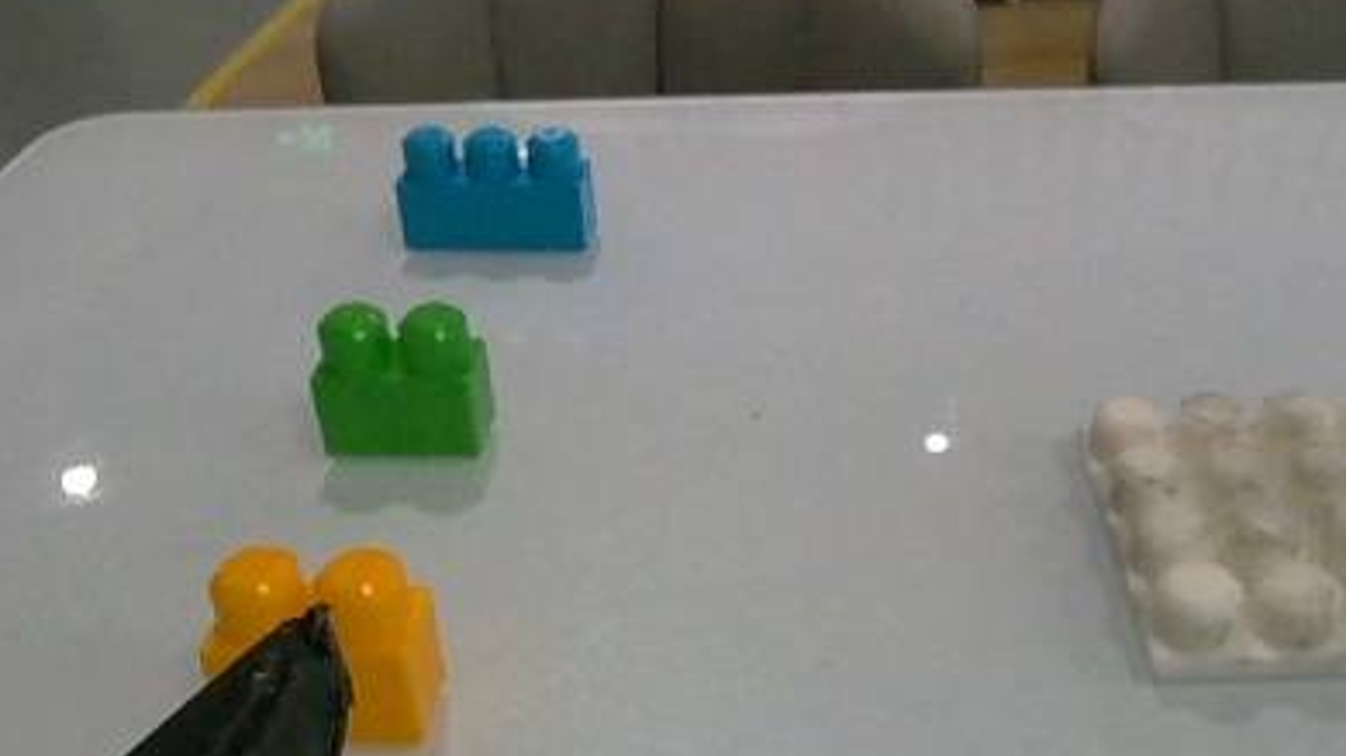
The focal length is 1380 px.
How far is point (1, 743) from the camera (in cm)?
43.7
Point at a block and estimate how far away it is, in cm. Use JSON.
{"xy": [498, 198], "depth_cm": 70.6}
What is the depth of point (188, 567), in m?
0.507
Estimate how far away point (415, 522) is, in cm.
52.7
